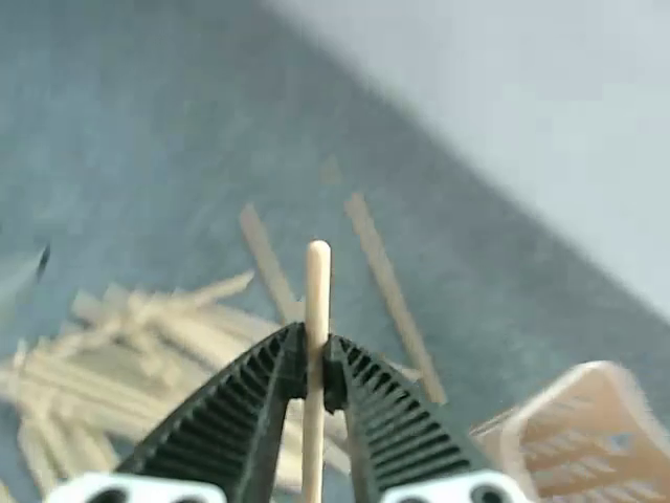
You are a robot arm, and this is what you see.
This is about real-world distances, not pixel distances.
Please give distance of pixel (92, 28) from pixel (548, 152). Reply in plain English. About 48.9 cm apart.
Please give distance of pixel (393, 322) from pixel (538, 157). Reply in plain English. About 22.5 cm apart.
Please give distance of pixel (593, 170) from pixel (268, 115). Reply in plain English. About 32.0 cm apart.
